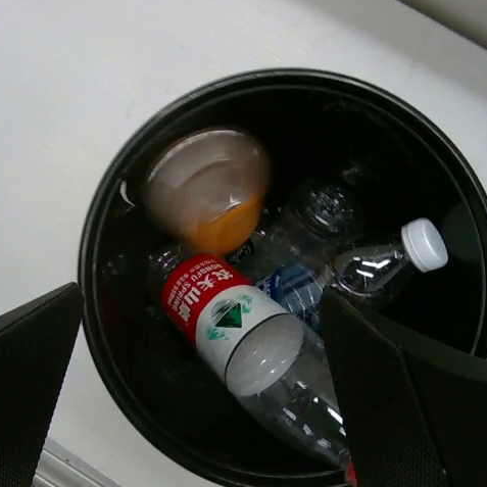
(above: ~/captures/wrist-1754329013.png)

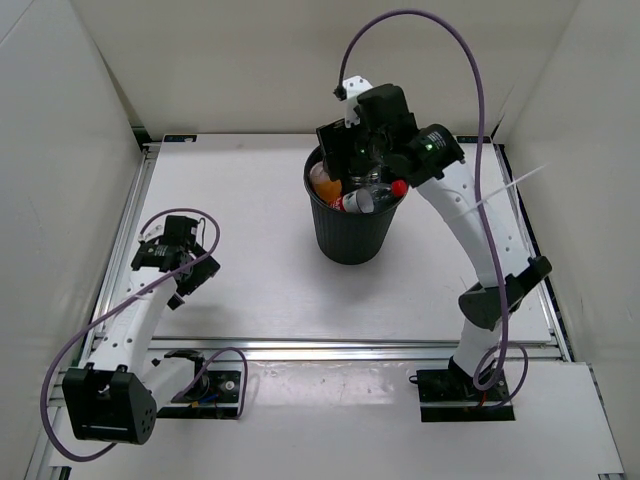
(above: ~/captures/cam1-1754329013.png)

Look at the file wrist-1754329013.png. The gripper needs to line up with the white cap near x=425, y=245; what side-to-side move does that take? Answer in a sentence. The TCP must translate sideways to align with the white cap near x=425, y=245, by 13.2 centimetres to the right.
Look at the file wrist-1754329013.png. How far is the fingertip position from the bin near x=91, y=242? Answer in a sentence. The gap between the jaw tips and the bin near x=91, y=242 is about 10.5 centimetres.
